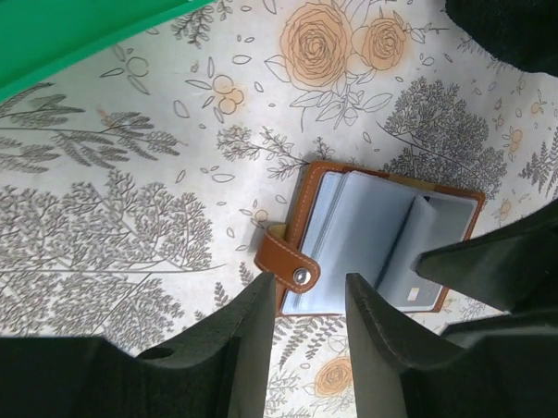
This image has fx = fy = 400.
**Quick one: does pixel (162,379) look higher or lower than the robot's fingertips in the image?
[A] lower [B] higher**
A

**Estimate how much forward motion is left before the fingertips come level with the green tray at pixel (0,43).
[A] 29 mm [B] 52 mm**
A

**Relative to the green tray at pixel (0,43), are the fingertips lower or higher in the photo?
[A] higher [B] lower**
B

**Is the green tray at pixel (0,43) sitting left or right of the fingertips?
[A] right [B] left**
B

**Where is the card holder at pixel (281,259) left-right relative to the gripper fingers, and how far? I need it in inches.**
Left: 0.7 in

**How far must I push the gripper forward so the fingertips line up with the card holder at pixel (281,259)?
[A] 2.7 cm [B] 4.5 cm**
B

